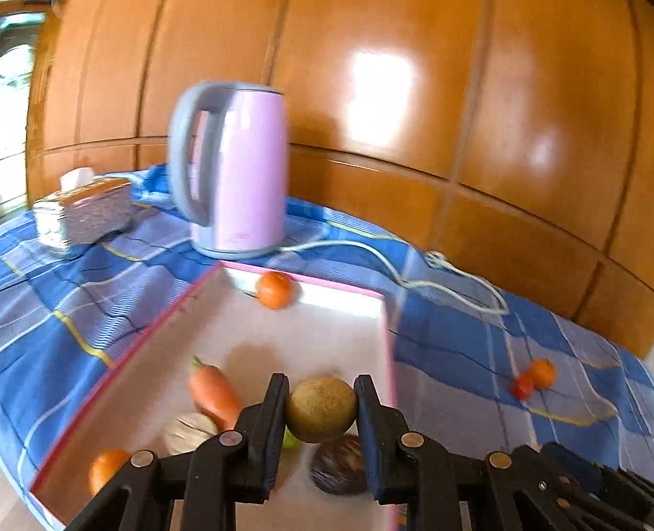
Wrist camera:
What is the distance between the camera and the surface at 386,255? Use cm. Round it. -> Around 51 cm
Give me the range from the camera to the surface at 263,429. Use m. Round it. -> Around 0.07 m
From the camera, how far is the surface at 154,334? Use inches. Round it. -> Around 8 in
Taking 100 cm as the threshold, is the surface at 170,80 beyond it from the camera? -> Nope
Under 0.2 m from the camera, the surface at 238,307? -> Nope
